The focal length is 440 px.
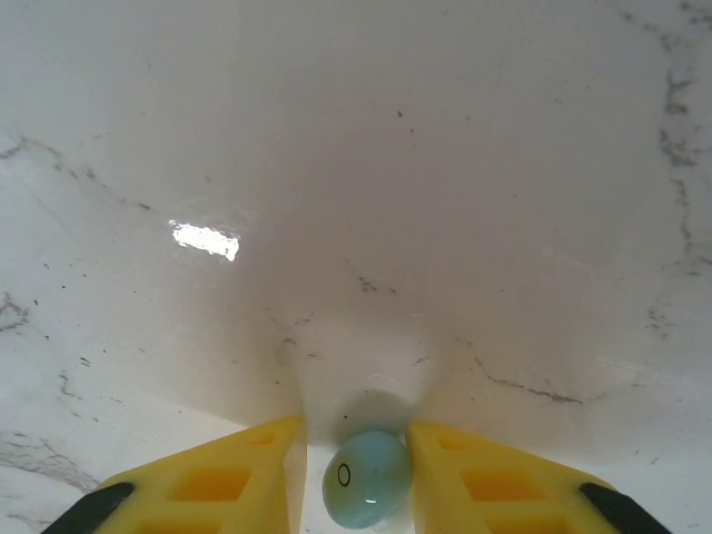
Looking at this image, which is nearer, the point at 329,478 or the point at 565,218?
the point at 565,218

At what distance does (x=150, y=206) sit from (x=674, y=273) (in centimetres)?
8.2

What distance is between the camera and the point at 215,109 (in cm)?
6.1

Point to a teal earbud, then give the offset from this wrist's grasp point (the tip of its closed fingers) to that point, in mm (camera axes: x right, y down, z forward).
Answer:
(369, 482), offset (2, 5, -9)

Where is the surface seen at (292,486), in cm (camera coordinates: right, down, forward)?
(-1.1, 3.8, 7.8)

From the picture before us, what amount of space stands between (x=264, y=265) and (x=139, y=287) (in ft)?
0.079

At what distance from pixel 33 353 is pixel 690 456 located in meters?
0.134

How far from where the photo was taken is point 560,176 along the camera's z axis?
2.41 inches

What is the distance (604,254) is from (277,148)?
5.2 cm

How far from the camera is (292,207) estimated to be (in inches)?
2.65

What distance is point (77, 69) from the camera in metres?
0.060

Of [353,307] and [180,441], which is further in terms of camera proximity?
[180,441]

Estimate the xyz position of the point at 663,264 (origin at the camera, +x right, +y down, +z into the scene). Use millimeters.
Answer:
(47, -1, 67)

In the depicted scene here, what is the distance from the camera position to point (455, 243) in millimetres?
68

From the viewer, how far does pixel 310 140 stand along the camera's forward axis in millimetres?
62

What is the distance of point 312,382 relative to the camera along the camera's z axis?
0.086 metres

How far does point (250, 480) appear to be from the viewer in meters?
0.065
